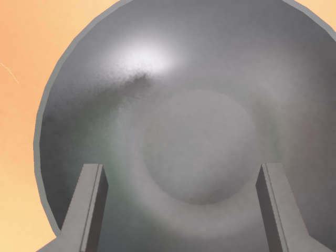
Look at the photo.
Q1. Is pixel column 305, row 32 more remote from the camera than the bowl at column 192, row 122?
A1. No

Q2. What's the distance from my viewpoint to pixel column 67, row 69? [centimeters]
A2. 15.3 centimeters

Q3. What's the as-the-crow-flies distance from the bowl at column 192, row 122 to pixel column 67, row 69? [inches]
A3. 2.9 inches

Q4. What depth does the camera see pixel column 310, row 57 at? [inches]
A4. 6.1 inches

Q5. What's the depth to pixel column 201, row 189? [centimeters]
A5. 17.6 centimeters

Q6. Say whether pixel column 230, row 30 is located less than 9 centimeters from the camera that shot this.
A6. No

